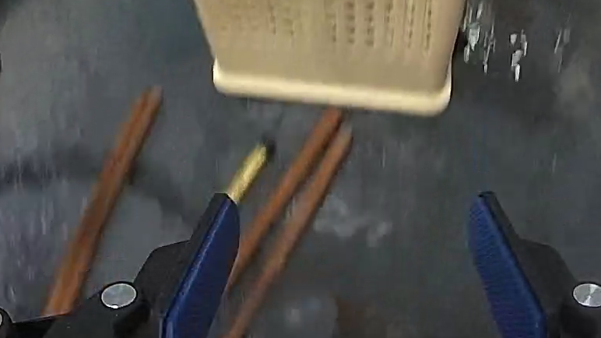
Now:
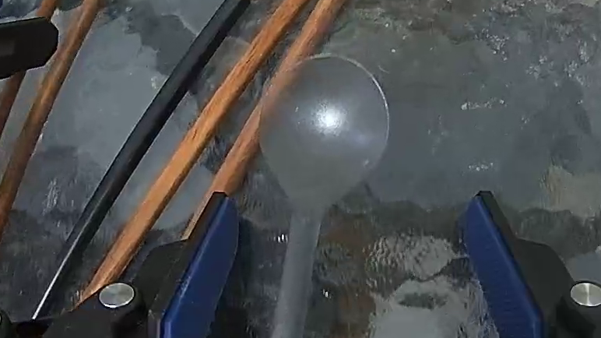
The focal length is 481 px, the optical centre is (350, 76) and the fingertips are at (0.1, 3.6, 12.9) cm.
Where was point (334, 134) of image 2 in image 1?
[309, 317]
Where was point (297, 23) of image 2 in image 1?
[277, 226]
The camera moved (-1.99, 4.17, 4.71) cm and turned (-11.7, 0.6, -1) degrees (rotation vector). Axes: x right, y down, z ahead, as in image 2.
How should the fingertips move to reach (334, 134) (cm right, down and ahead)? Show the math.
Same point in image 1: (309, 317)
Lens distortion: too large to triangulate
Estimated depth ~ 14.1 cm
Right of the camera = (x - centre x) * depth / focal length = (334 - 350) * 14.1 / 481 = -0.5 cm
Down from the camera = (y - centre y) * depth / focal length = (134 - 76) * 14.1 / 481 = 1.7 cm
Offset = (right, down, depth) - fingertips = (-0.5, 1.7, 14.1) - (0.1, 3.6, 12.9) = (-0.6, -1.9, 1.2) cm
Between the fingers? no
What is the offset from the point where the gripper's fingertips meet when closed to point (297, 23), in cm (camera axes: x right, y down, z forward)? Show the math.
Same point in image 1: (277, 226)
Lens distortion: too large to triangulate
Estimated depth ~ 16.5 cm
Right of the camera = (x - centre x) * depth / focal length = (297 - 350) * 16.5 / 481 = -1.8 cm
Down from the camera = (y - centre y) * depth / focal length = (23 - 76) * 16.5 / 481 = -1.8 cm
Offset = (right, down, depth) - fingertips = (-1.8, -1.8, 16.5) - (0.1, 3.6, 12.9) = (-1.9, -5.4, 3.6) cm
Between the fingers? no
